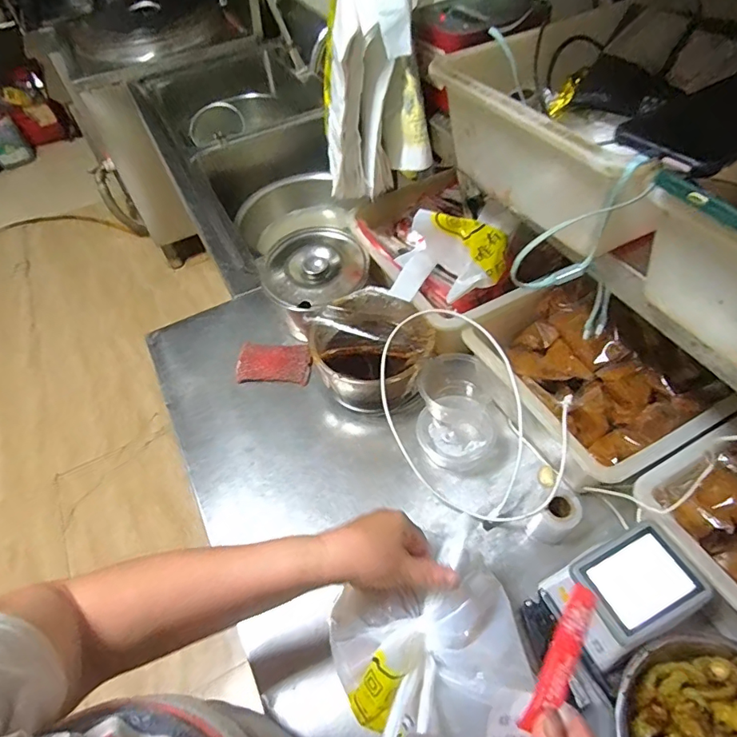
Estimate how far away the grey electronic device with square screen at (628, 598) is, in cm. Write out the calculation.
Endpoints: (584, 650), (696, 571)
Physical size ≈ 14.2 cm
Size in the image = √((696 - 584)² + (650 - 571)²) = 137 px
Focal length ≈ 490 px
Depth = focal length × physical size / size in the image = 490 × 14.2 / 137 = 50.8 cm
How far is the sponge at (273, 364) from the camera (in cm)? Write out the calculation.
Endpoints: (236, 362), (311, 365)
Physical size ≈ 12.2 cm
Size in the image = √((311 - 236)² + (365 - 362)²) = 75 px
Depth = focal length × physical size / size in the image = 490 × 12.2 / 75 = 79.7 cm
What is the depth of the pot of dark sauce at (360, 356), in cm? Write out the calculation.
Endpoints: (307, 343), (435, 343)
Physical size ≈ 19.0 cm
Size in the image = 435 - 307 = 128 px
Depth = focal length × physical size / size in the image = 490 × 19.0 / 128 = 72.7 cm
